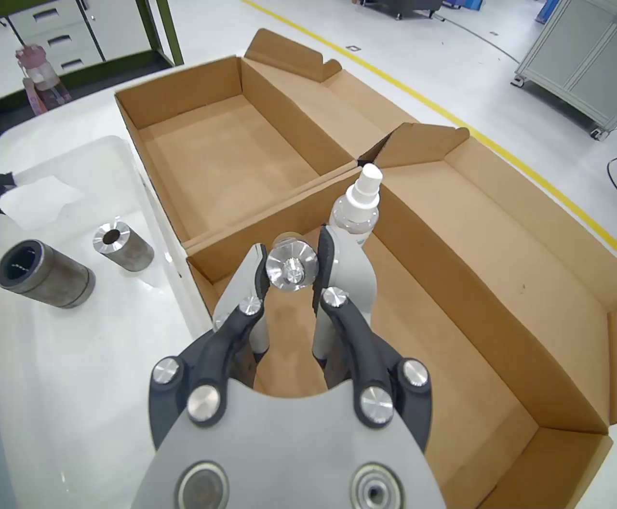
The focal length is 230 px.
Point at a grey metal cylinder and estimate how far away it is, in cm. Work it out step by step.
Pixel: (124, 243)
Edges: (113, 261), (134, 231)
Span in the image = √((134 − 113)² + (261 − 231)²) = 37 px
Real span ≈ 3.8 cm
Distance from the camera = focal length × real span / span in the image = 230 × 3.8 / 37 = 23.6 cm
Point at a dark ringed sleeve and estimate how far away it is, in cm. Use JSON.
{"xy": [46, 273], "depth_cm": 20.5}
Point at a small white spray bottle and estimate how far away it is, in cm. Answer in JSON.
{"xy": [356, 208], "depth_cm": 17.7}
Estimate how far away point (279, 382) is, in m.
0.22
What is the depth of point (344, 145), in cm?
28.3
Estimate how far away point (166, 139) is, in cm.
37.5
